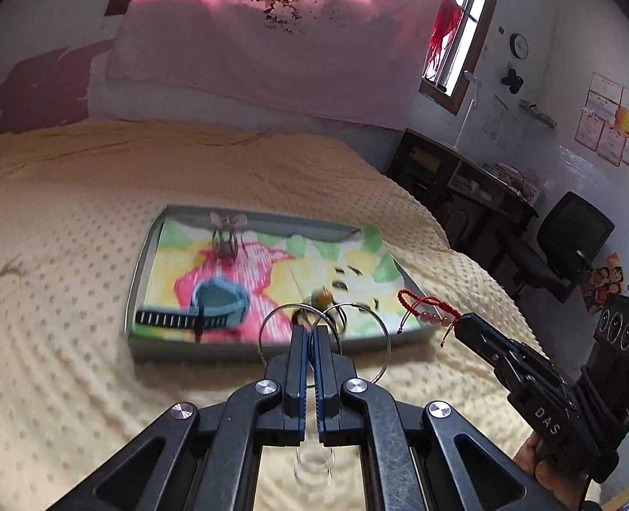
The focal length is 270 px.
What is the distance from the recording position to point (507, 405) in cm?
26.2

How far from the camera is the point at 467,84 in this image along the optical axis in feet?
3.66

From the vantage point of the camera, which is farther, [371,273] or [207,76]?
[207,76]

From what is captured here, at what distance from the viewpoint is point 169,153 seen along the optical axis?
725 millimetres

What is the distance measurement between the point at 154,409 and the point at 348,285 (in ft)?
0.94

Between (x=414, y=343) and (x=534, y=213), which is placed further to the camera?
(x=534, y=213)

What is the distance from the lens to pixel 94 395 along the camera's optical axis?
0.453 feet

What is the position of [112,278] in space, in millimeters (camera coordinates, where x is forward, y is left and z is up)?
(236, 222, -24)

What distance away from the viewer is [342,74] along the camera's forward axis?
3.124 ft

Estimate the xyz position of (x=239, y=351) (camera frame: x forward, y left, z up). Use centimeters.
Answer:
(20.7, 6.2, -7.9)

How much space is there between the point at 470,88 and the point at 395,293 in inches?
57.88

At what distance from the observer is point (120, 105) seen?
744 mm

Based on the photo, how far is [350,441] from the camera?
2.50 inches

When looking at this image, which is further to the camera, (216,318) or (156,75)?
(156,75)

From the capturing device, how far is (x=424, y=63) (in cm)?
98.4

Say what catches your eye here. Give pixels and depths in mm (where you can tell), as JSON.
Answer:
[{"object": "tray", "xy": [141, 266], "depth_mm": 245}, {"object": "silver hoop rings", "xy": [385, 333]}, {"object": "dotted yellow bedspread", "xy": [50, 266]}]

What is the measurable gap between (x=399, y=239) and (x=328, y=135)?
70.0 centimetres

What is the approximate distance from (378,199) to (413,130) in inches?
31.32
